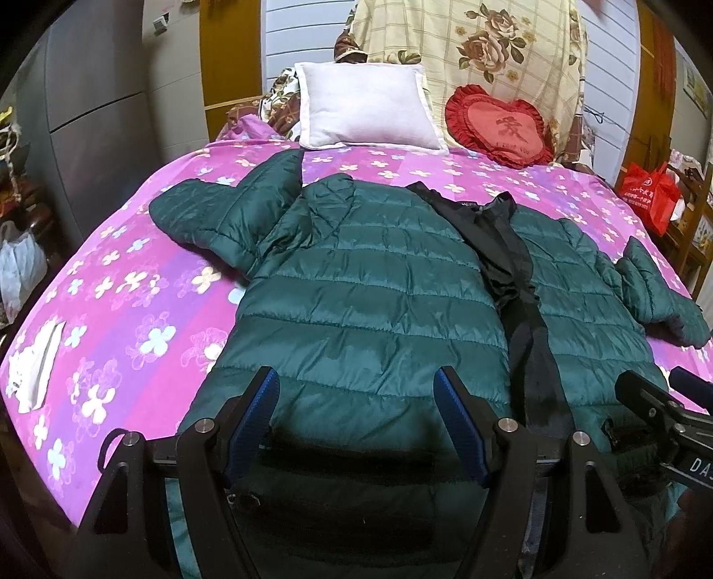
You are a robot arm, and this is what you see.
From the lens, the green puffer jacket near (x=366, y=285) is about 22 centimeters away.
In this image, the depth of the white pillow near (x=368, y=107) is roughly 60 centimeters.
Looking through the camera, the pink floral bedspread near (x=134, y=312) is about 22 centimeters away.
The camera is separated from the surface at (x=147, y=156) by 87 centimeters.
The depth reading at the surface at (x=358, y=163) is 52 centimeters.
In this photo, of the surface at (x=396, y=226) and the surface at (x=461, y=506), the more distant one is the surface at (x=396, y=226).
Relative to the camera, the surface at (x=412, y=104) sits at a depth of 63 centimeters.
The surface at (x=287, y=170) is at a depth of 26 centimeters.
